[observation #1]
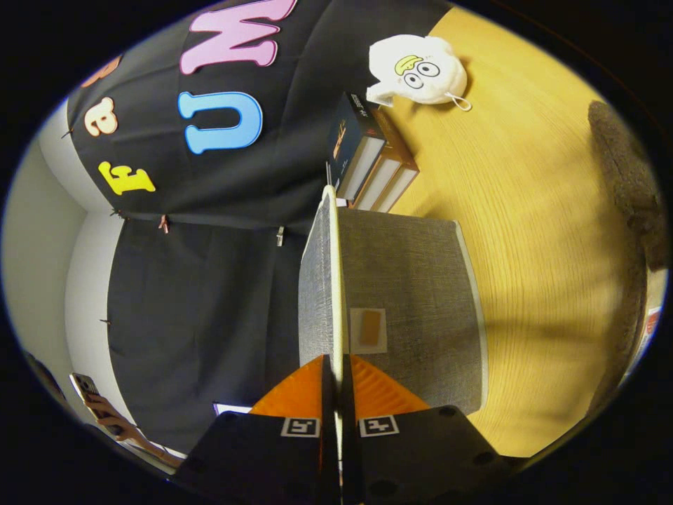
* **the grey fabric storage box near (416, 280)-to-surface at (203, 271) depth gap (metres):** 0.861
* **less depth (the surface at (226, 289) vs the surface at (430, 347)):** surface at (430, 347)
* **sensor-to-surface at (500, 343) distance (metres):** 0.183
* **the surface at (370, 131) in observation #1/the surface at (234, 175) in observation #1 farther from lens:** surface at (234, 175) in observation #1
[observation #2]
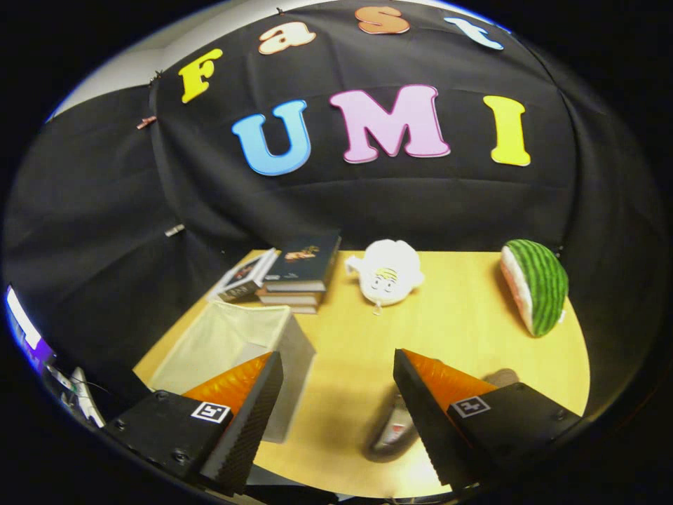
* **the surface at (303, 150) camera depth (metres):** 0.757
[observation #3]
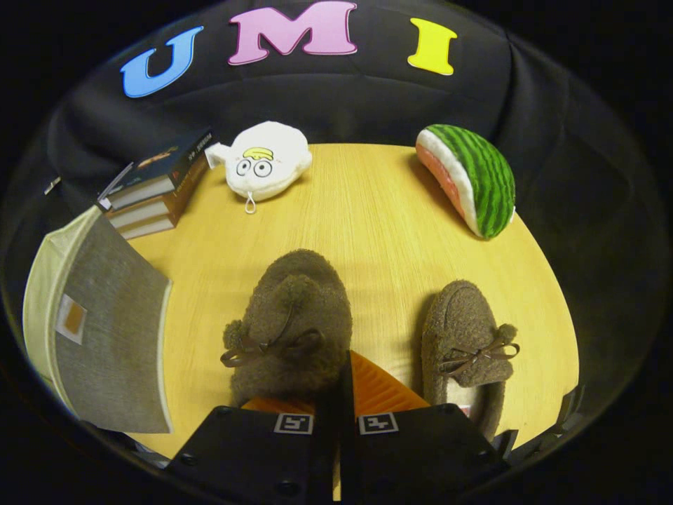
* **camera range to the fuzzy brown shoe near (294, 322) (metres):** 0.123
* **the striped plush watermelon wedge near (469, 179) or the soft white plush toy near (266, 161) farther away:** soft white plush toy
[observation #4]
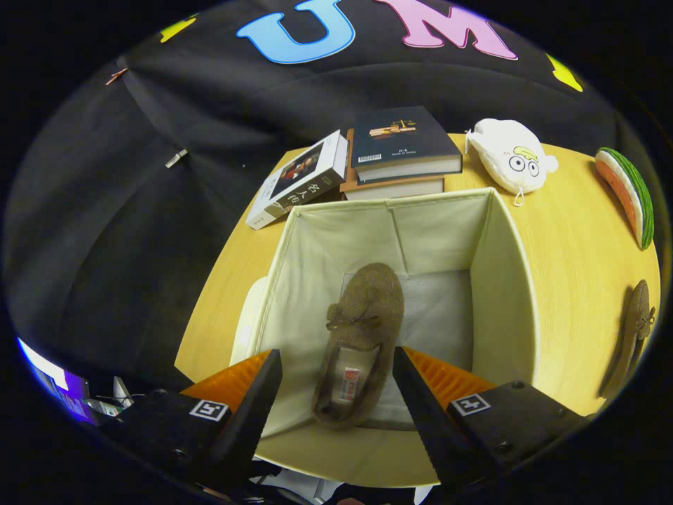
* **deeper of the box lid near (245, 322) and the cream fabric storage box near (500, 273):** box lid
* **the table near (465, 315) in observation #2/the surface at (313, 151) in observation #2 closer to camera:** table near (465, 315) in observation #2
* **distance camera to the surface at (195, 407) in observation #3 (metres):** 0.169
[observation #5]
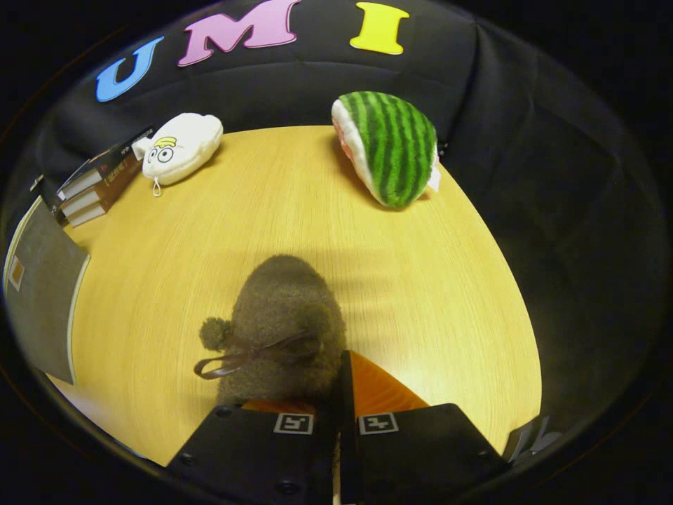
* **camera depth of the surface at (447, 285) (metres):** 0.227
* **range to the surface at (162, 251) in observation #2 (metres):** 0.921
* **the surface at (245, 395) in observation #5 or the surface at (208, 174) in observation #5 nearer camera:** surface at (245, 395) in observation #5
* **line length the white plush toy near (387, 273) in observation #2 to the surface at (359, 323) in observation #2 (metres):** 0.148
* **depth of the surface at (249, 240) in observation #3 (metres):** 0.333
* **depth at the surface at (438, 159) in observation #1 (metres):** 0.308
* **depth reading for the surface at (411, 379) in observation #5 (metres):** 0.163
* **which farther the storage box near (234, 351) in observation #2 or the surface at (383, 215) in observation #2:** surface at (383, 215) in observation #2
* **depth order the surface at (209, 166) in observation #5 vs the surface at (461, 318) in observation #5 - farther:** surface at (209, 166) in observation #5
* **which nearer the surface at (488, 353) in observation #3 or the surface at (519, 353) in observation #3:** surface at (488, 353) in observation #3
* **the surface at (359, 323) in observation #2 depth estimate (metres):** 0.509
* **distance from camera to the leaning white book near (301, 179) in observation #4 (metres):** 0.413
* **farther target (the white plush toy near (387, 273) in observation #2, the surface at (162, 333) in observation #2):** surface at (162, 333) in observation #2
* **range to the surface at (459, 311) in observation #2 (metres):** 0.461
